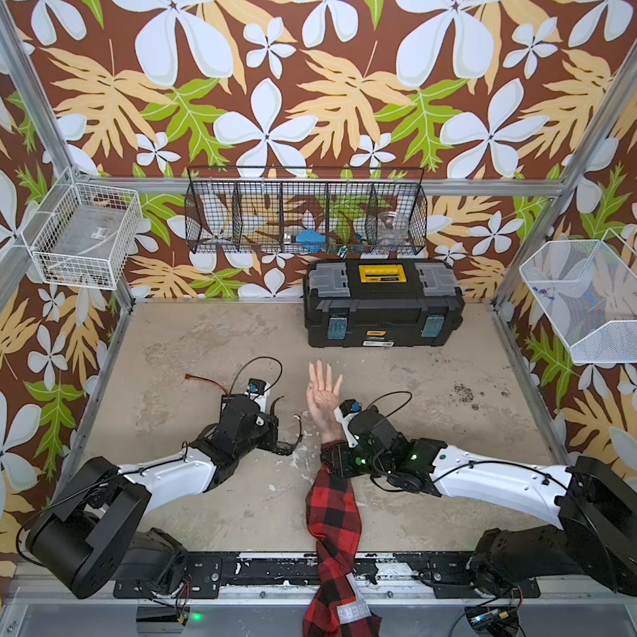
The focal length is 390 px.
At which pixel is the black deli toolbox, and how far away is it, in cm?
(350, 302), 98.6 cm
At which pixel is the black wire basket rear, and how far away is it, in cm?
(259, 212), 99.6 cm
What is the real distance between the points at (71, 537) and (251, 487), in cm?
47.3
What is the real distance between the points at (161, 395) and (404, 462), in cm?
65.5
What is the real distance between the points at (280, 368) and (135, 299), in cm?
74.1
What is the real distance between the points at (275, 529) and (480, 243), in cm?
93.4
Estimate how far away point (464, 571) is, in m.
0.76
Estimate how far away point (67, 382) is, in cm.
95.1
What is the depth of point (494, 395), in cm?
102.9
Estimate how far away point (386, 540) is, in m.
0.81
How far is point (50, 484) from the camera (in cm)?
88.7
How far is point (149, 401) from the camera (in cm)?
101.2
